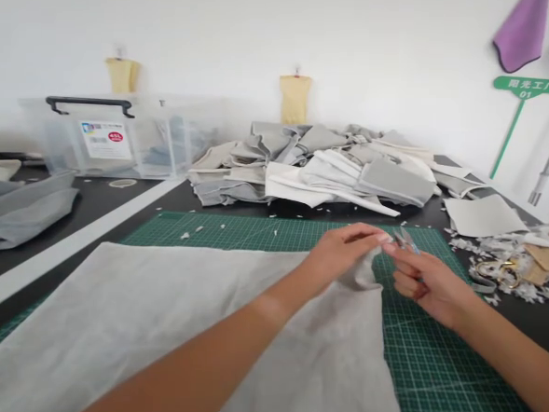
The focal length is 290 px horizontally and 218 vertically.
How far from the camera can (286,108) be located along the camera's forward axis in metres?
1.217

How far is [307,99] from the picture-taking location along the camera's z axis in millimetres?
1213

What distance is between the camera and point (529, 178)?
1.211 metres

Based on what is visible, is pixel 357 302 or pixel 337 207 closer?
pixel 357 302

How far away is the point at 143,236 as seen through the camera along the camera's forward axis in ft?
2.087

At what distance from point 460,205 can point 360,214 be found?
0.283 m

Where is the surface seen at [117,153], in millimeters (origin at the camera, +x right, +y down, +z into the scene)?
(-438, -206, 907)

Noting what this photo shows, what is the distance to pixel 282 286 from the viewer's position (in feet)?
1.177

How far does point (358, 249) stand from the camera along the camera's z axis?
39.9 cm

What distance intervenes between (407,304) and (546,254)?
33.0cm

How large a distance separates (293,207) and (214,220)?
0.182 metres

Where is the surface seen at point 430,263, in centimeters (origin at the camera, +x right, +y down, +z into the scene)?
(20.9, 10.3, 37.6)

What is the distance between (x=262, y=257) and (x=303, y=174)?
0.316 metres

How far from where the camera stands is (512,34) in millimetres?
824

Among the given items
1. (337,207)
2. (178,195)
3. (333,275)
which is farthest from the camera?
(178,195)

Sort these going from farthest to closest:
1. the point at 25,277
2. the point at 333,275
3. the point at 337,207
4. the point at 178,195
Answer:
the point at 178,195
the point at 337,207
the point at 25,277
the point at 333,275

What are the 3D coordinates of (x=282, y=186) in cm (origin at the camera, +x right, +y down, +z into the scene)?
(2.4, -6.7, 73.1)

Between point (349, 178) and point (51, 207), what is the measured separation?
66.4 centimetres

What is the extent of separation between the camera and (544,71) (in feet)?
2.953

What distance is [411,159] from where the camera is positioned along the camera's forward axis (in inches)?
34.05

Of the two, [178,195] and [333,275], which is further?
[178,195]

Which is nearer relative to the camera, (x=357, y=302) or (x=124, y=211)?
(x=357, y=302)

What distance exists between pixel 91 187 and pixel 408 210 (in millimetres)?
871
